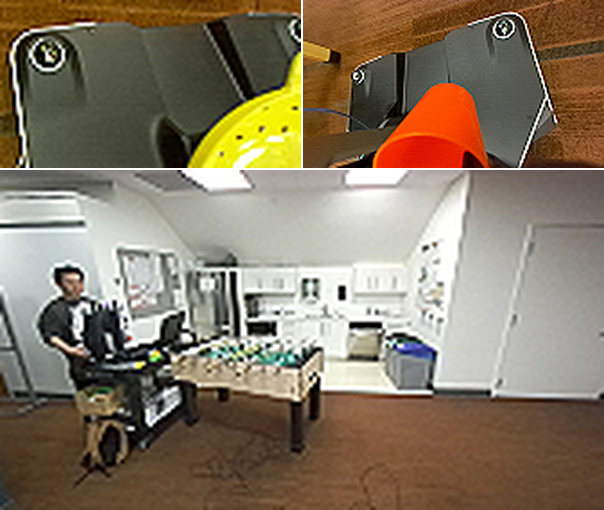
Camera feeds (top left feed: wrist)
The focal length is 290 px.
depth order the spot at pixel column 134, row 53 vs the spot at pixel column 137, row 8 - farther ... the spot at pixel column 137, row 8
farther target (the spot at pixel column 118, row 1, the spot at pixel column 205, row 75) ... the spot at pixel column 118, row 1
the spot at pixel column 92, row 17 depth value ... 29.5 inches
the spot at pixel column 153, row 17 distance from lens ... 30.7 inches
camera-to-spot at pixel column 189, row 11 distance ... 33.1 inches
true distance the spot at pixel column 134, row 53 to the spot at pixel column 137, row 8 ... 11.5 inches
